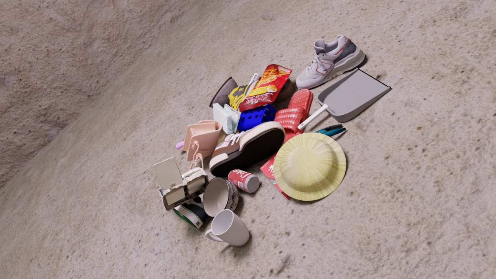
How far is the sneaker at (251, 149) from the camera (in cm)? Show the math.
Opposite edges: (209, 163), (285, 135)
Physical span parallel to the image plane ≈ 24.5 cm
Span in the image = √((285 - 209)² + (163 - 135)²) = 81 px
Focal length ≈ 360 px
Distance from the camera = focal length · physical span / span in the image = 360 · 24.5 / 81 = 108.9 cm
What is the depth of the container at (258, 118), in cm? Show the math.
Opposite edges: (237, 125), (276, 111)
Physical span parallel to the image plane ≈ 13.5 cm
Span in the image = √((276 - 237)² + (125 - 111)²) = 41 px
Distance from the camera = focal length · physical span / span in the image = 360 · 13.5 / 41 = 118.5 cm
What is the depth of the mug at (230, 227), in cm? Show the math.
Opposite edges: (212, 220), (248, 241)
Physical span parallel to the image plane ≈ 10.7 cm
Span in the image = √((248 - 212)² + (241 - 220)²) = 42 px
Distance from the camera = focal length · physical span / span in the image = 360 · 10.7 / 42 = 91.7 cm
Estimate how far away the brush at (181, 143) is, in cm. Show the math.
Opposite edges: (175, 148), (225, 135)
Physical span parallel to the image plane ≈ 20.0 cm
Span in the image = √((225 - 175)² + (148 - 135)²) = 52 px
Distance from the camera = focal length · physical span / span in the image = 360 · 20.0 / 52 = 138.5 cm
